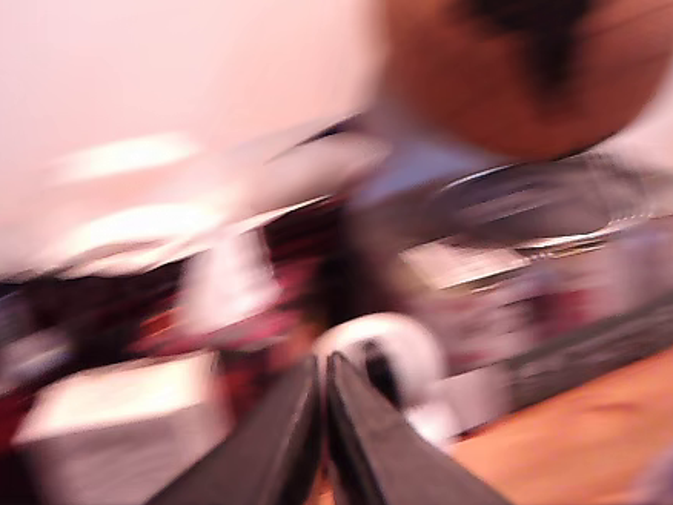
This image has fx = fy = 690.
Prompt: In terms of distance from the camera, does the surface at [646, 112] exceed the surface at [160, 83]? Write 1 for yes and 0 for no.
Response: 0

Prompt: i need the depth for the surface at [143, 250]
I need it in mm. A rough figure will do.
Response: About 500 mm.

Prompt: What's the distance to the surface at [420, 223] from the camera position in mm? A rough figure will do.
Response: About 661 mm.

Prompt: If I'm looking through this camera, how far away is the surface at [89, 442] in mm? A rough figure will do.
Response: About 401 mm.

